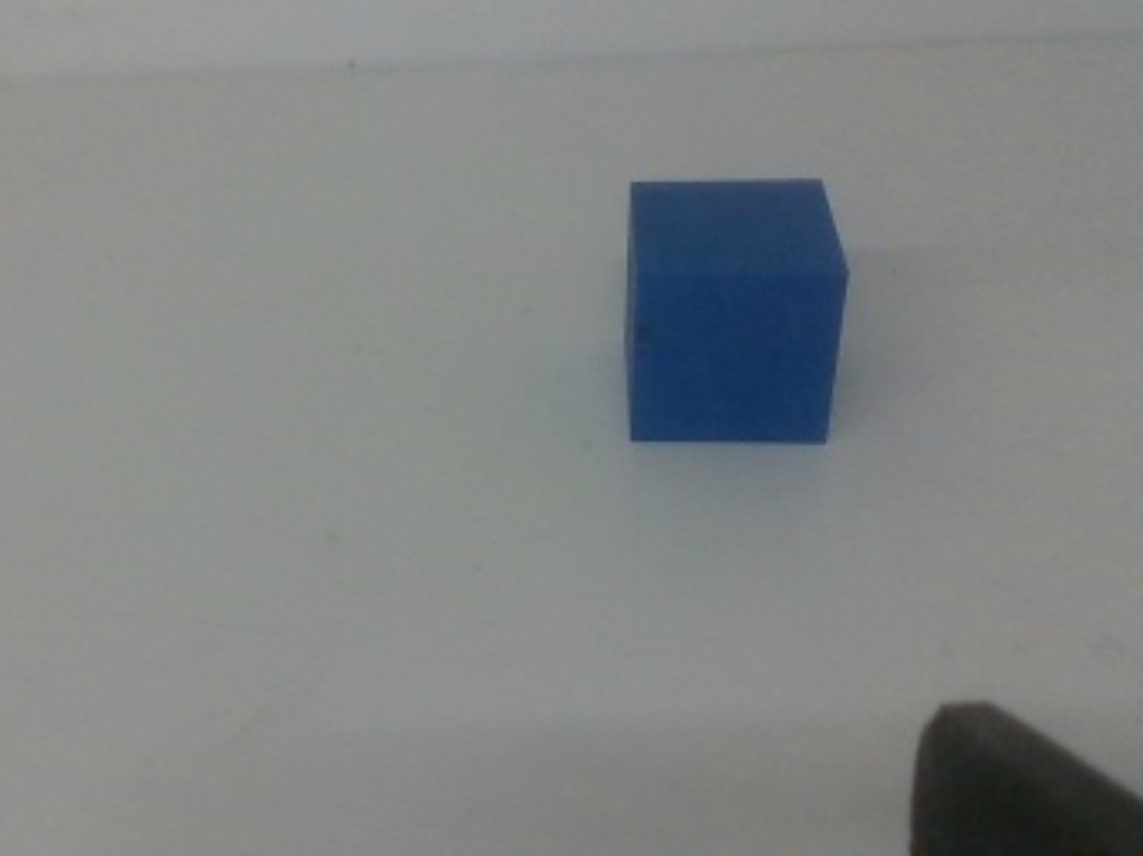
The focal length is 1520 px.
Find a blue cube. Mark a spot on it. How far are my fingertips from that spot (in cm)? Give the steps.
Where the fingertips would meet: at (461, 843), depth ≈ 11.9 cm
Blue cube: at (736, 257), depth ≈ 35.4 cm
Forward = object depth - fingertip depth = 35.4 - 11.9 = 23.5 cm
Right of the fingertips ≈ 7.2 cm
Down from the fingertips ≈ -7.5 cm
Distance = √(forward² + right² + down²) = √(23.5² + 7.2² + (-7.5)²) = 25.7 cm
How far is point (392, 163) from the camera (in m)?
0.529
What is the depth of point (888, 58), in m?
0.590
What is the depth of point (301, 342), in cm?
43.0
